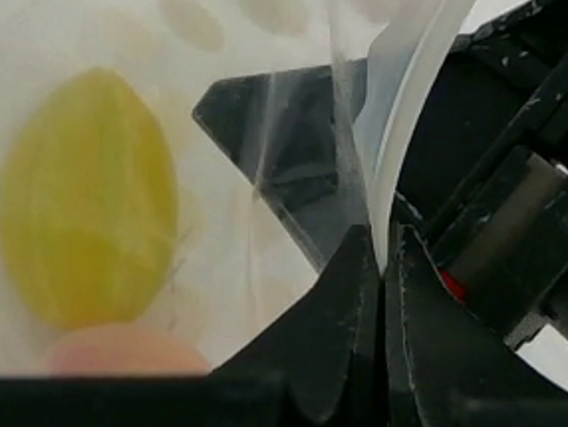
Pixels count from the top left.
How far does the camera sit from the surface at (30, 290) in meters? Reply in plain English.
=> In camera coordinates, the surface at (30, 290) has a depth of 0.309 meters.
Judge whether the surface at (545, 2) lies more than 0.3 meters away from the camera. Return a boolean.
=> false
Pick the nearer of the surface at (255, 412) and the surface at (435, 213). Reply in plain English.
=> Looking at the surface at (255, 412) and the surface at (435, 213), what sits nearer the lens is the surface at (255, 412).
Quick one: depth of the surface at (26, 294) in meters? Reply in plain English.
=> The surface at (26, 294) sits 0.308 meters from the camera.
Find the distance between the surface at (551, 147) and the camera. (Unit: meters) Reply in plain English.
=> The z-distance from the camera to the surface at (551, 147) is 0.146 meters.
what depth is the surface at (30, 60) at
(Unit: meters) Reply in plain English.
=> From the viewpoint of this photo, the surface at (30, 60) is 0.321 meters away.
